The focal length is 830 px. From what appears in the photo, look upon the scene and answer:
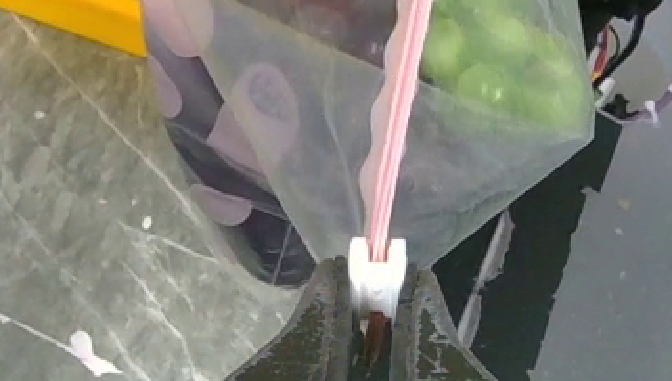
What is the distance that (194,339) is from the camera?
48.0 cm

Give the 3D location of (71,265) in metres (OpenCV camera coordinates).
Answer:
(-0.148, 0.042, 0.484)

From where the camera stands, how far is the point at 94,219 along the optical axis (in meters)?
0.499

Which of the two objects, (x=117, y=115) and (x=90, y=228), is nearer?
(x=90, y=228)

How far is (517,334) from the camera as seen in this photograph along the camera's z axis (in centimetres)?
51.7

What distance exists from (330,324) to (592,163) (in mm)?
514

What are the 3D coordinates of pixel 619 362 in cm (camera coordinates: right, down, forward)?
(18.6, 11.3, 52.5)

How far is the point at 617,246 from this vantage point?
0.563m

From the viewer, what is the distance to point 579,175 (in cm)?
58.1

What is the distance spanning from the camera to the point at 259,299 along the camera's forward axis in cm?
49.8

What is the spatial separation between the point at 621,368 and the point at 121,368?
30.8 centimetres

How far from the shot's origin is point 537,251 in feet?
1.793

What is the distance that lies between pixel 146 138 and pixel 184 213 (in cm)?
5.5

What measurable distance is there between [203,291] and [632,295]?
28.5 cm

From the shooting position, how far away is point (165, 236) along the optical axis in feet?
1.652

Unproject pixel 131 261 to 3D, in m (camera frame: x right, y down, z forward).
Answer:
(-0.117, 0.041, 0.493)

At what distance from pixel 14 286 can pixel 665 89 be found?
48.4 centimetres

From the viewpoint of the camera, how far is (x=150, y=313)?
48.2cm
